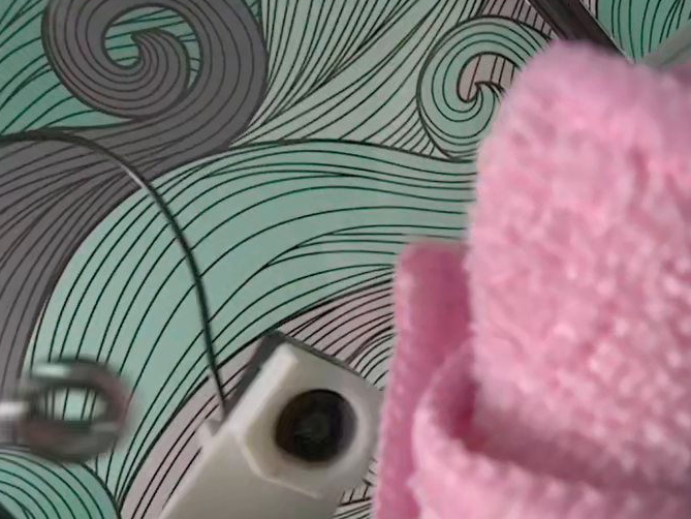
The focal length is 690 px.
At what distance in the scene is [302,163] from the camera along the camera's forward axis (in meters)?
0.73

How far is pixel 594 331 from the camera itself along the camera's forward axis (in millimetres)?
55

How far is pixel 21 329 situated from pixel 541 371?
73.0 centimetres

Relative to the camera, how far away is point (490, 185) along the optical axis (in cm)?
6.1

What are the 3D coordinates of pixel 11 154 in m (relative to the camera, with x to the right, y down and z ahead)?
(-0.266, -0.078, 0.736)

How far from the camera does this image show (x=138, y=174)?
0.73 meters

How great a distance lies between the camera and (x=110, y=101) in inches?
29.00

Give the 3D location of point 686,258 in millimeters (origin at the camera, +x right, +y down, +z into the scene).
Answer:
(26, 0, 50)

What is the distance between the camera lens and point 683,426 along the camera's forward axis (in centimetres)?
5.2

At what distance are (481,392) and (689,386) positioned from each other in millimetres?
19

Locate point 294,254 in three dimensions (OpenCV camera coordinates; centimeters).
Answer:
(-3.9, -0.2, 72.4)

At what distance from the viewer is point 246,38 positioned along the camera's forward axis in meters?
0.74

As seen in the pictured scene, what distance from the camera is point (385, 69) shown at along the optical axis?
731 mm

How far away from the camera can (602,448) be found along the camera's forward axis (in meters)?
0.06

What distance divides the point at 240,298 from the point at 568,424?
0.67 m
